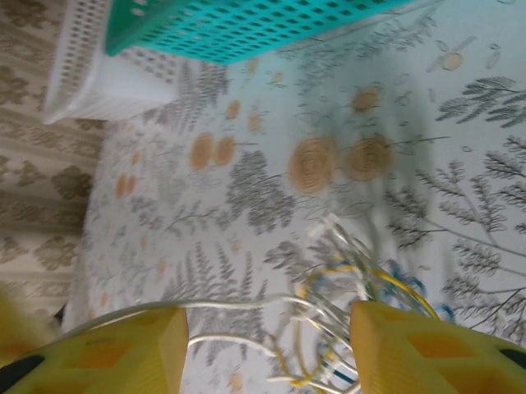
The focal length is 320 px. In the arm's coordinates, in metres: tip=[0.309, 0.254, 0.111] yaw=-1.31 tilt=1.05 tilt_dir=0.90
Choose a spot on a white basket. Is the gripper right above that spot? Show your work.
White basket: pixel (94, 85)
Where the gripper would land: (410, 311)
Gap right in the picture ~ -0.212 m
Gap up in the picture ~ 0.201 m
Picture right, in the arm's axes = (cos(yaw), sin(yaw)) = (cos(-1.31), sin(-1.31)) = (0.258, -0.966)
Picture up, in the arm's axes = (-sin(yaw), cos(yaw)) = (0.966, 0.258)
Move = gap right * picture right + gap up * picture up = -0.212 * (0.258, -0.966) + 0.201 * (0.966, 0.258) = (0.139, 0.257) m
Goal = tip + move = (0.309, 0.254) + (0.139, 0.257) = (0.448, 0.511) m
Length of the move = sqrt(0.139**2 + 0.257**2) = 0.292 m
Lined up (within 0.02 m)? 0.292 >= 0.02, so no
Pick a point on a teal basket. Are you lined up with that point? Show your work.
Teal basket: pixel (223, 32)
Where the gripper would land: (410, 311)
Gap right in the picture ~ -0.075 m
Gap up in the picture ~ 0.191 m
Picture right, in the arm's axes = (cos(yaw), sin(yaw)) = (cos(-1.31), sin(-1.31)) = (0.258, -0.966)
Picture up, in the arm's axes = (-sin(yaw), cos(yaw)) = (0.966, 0.258)
Move = gap right * picture right + gap up * picture up = -0.075 * (0.258, -0.966) + 0.191 * (0.966, 0.258) = (0.165, 0.122) m
Goal = tip + move = (0.309, 0.254) + (0.165, 0.122) = (0.474, 0.376) m
Length of the move = sqrt(0.165**2 + 0.122**2) = 0.205 m
Lined up (within 0.02 m)? 0.205 >= 0.02, so no
